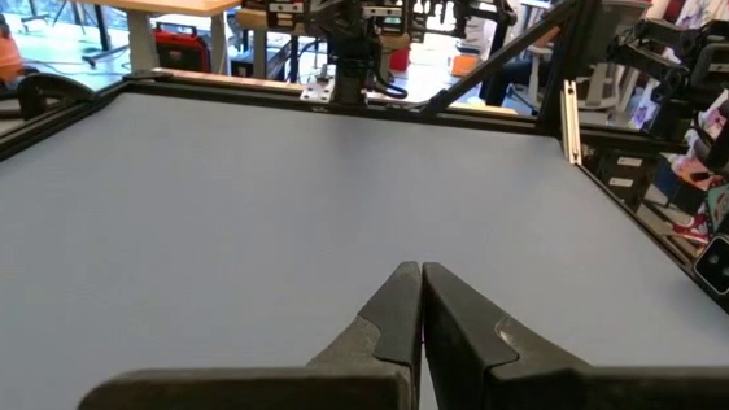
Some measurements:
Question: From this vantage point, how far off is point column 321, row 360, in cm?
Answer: Roughly 6.0 cm.

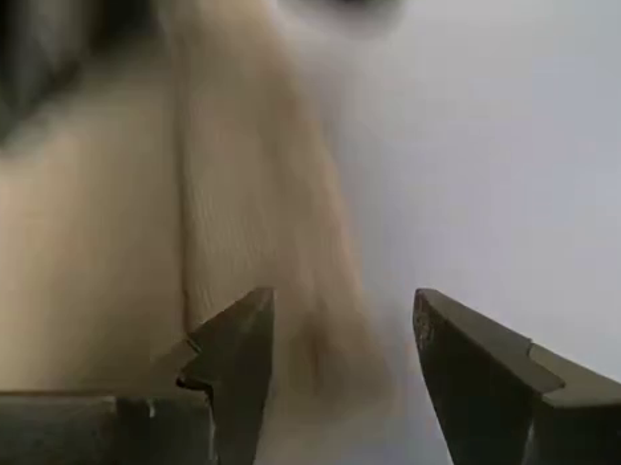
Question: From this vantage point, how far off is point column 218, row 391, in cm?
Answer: Roughly 6.0 cm.

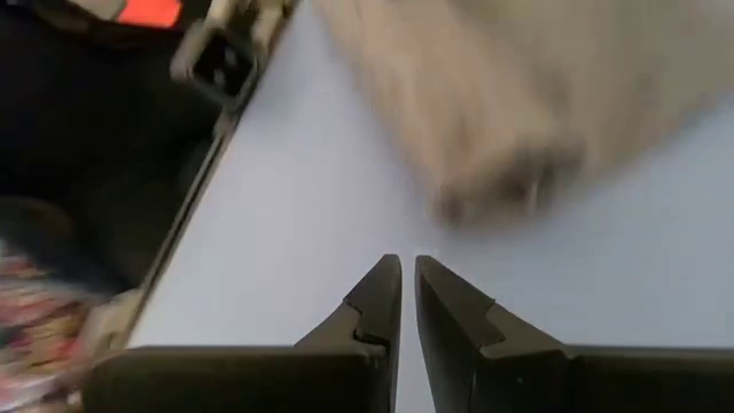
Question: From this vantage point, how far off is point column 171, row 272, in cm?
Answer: Roughly 27.9 cm.

